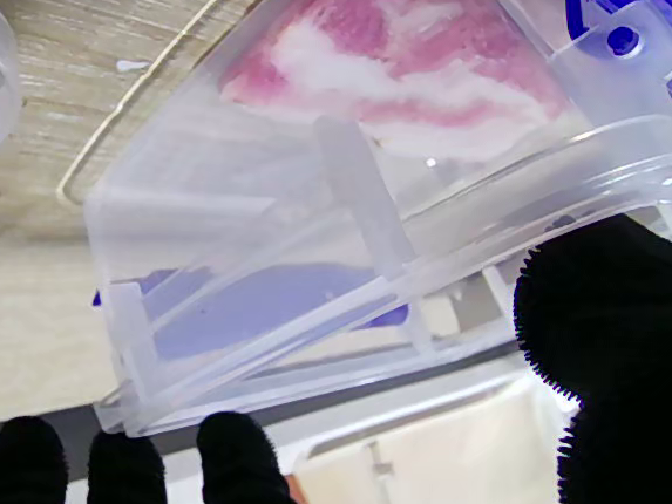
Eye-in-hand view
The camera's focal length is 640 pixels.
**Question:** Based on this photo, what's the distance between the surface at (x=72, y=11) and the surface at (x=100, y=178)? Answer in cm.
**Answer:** It's about 5.9 cm.

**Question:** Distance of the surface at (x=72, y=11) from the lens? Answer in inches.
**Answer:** Roughly 4.4 in from the viewpoint.

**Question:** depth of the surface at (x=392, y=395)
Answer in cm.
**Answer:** I'd say 78.8 cm.

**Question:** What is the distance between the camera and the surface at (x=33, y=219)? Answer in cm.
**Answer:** About 17.6 cm from the camera.

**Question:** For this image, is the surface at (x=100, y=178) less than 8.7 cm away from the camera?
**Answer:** no

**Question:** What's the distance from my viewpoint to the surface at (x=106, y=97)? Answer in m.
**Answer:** About 0.138 m from the camera.

